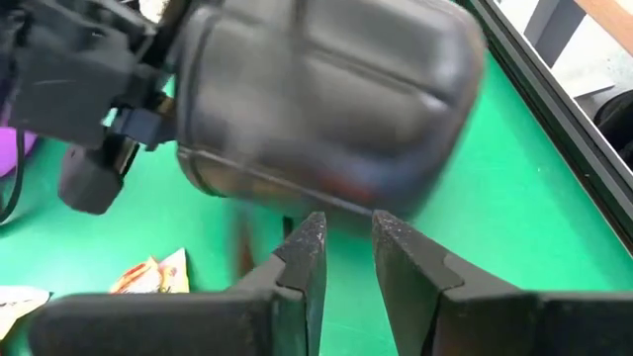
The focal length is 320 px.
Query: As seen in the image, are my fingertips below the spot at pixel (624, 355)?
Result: no
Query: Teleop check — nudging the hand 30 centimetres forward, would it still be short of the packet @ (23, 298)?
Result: no
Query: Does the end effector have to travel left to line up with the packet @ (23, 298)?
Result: yes
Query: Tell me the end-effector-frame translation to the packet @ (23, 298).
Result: 27.1 centimetres to the left / 14.5 centimetres down / 13.1 centimetres forward
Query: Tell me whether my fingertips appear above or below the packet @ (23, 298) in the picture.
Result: above
